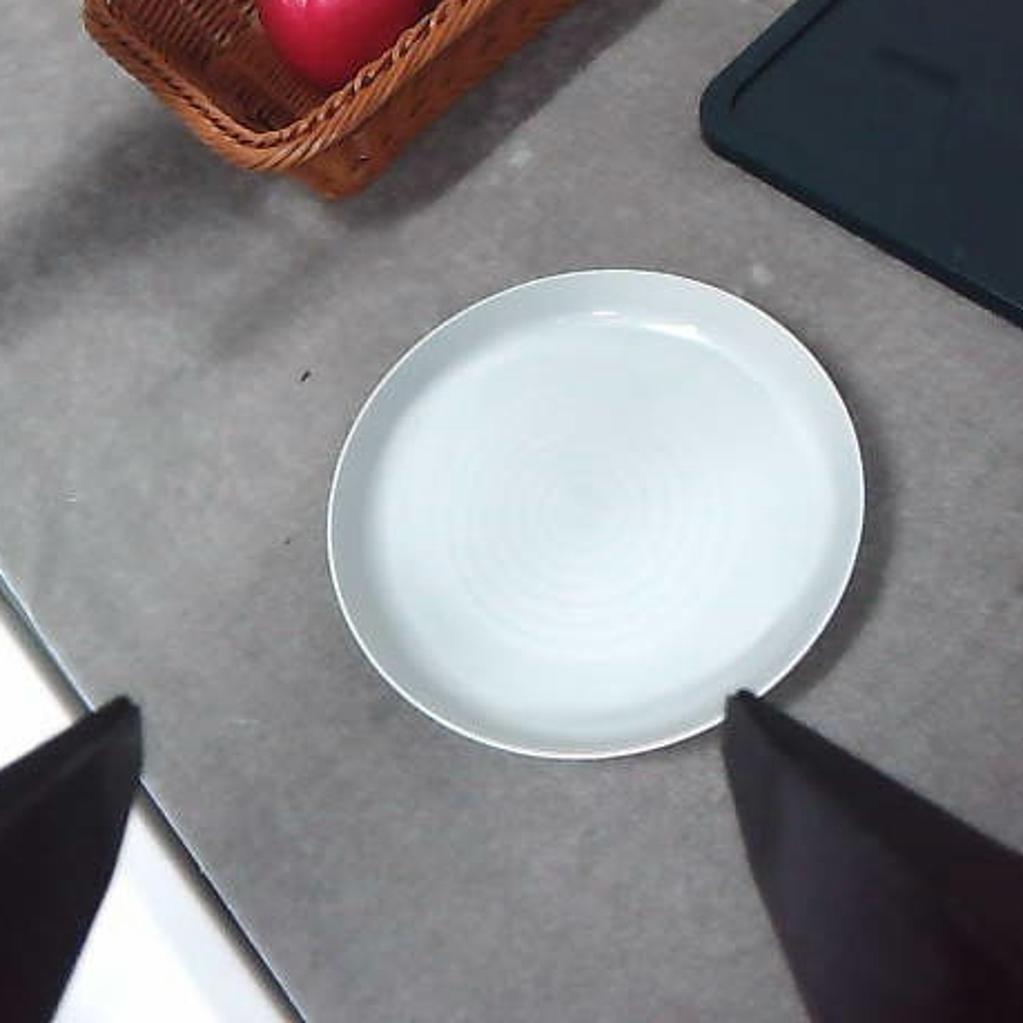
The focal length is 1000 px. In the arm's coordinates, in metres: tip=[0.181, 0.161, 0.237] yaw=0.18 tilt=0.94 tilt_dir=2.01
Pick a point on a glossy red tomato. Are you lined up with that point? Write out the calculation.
Glossy red tomato: at (342, 7)
Spot straight below the gripper: (662, 934)
Gap right in the picture ≈ -0.089 m
Gap up in the picture ≈ 0.360 m
Picture right, in the arm's axes = (cos(yaw), sin(yaw)) = (cos(0.18), sin(0.18)) = (0.984, 0.179)
Picture up, in the arm's axes = (-sin(yaw), cos(yaw)) = (-0.179, 0.984)
Move = gap right * picture right + gap up * picture up = -0.089 * (0.984, 0.179) + 0.360 * (-0.179, 0.984) = (-0.152, 0.338) m
Goal = tip + move = (0.181, 0.161) + (-0.152, 0.338) = (0.029, 0.499) m
Distance to move = sqrt((-0.152)^2 + 0.338^2) = 0.371 m
Lined up (within 0.02 m)? 0.371 >= 0.02, so no
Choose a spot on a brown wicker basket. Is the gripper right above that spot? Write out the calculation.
Brown wicker basket: at (351, 121)
Spot straight below the gripper: (662, 934)
Gap right in the picture ≈ -0.084 m
Gap up in the picture ≈ 0.294 m
Picture right, in the arm's axes = (cos(yaw), sin(yaw)) = (cos(0.18), sin(0.18)) = (0.984, 0.179)
Picture up, in the arm's axes = (-sin(yaw), cos(yaw)) = (-0.179, 0.984)
Move = gap right * picture right + gap up * picture up = -0.084 * (0.984, 0.179) + 0.294 * (-0.179, 0.984) = (-0.135, 0.274) m
Goal = tip + move = (0.181, 0.161) + (-0.135, 0.274) = (0.046, 0.435) m
Distance to move = sqrt((-0.135)^2 + 0.274^2) = 0.305 m
Lined up (within 0.02 m)? 0.305 >= 0.02, so no
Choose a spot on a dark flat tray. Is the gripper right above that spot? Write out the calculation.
Dark flat tray: at (950, 121)
Spot straight below the gripper: (662, 934)
Gap right in the picture ≈ 0.139 m
Gap up in the picture ≈ 0.278 m
Picture right, in the arm's axes = (cos(yaw), sin(yaw)) = (cos(0.18), sin(0.18)) = (0.984, 0.179)
Picture up, in the arm's axes = (-sin(yaw), cos(yaw)) = (-0.179, 0.984)
Move = gap right * picture right + gap up * picture up = 0.139 * (0.984, 0.179) + 0.278 * (-0.179, 0.984) = (0.087, 0.298) m
Goal = tip + move = (0.181, 0.161) + (0.087, 0.298) = (0.268, 0.459) m
Distance to move = sqrt(0.087^2 + 0.298^2) = 0.310 m
Lined up (within 0.02 m)? 0.310 >= 0.02, so no
